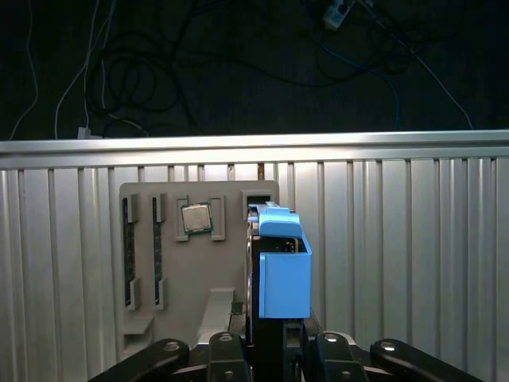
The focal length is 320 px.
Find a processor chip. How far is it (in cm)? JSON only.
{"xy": [196, 216], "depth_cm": 39.9}
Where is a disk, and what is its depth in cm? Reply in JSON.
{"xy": [284, 274], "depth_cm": 11.3}
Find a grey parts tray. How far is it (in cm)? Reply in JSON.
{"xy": [200, 270], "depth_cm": 41.2}
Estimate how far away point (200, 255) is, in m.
0.411
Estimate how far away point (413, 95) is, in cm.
126.7
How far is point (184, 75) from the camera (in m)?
1.228
